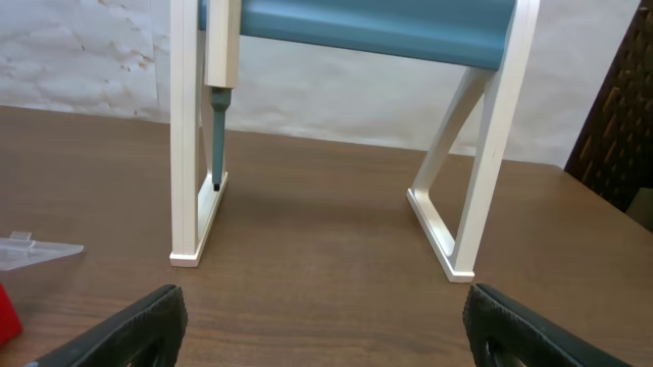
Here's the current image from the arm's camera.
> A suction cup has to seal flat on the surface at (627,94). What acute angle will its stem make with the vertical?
87 degrees
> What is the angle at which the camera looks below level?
31 degrees
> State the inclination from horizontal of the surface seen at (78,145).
0 degrees
